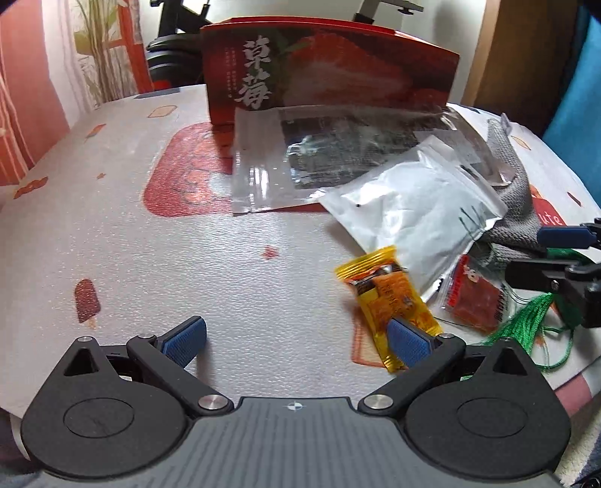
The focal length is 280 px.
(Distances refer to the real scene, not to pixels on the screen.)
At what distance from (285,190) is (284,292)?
9.3cm

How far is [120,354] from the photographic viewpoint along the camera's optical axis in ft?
0.26

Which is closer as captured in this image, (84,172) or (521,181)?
(521,181)

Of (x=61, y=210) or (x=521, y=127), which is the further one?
(x=521, y=127)

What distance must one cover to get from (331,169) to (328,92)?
0.408ft

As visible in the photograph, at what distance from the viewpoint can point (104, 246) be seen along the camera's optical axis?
0.19 meters

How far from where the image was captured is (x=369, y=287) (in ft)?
0.54

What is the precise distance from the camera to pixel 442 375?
71 millimetres

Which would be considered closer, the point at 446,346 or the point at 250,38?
the point at 446,346

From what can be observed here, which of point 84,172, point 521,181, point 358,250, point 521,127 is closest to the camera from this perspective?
point 358,250

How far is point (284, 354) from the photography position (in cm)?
15.0

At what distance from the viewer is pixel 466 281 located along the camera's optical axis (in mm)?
174

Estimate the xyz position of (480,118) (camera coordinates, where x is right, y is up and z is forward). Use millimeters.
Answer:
(382, 281, 441)

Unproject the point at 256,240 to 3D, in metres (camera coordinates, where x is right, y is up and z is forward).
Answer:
(-0.029, 0.009, 0.200)

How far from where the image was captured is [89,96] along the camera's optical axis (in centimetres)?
38.3

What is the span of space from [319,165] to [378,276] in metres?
0.12

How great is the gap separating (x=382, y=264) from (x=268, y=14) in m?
1.13

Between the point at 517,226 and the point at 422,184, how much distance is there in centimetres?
11.0

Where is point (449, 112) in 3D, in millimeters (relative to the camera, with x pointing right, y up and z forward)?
(191, 177, 281)

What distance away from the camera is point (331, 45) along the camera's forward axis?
0.24 meters

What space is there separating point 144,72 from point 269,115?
590 millimetres

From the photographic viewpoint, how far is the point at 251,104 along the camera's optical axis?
0.966 feet

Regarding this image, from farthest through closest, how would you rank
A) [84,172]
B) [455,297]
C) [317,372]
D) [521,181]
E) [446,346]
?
[84,172] > [521,181] > [455,297] > [317,372] > [446,346]
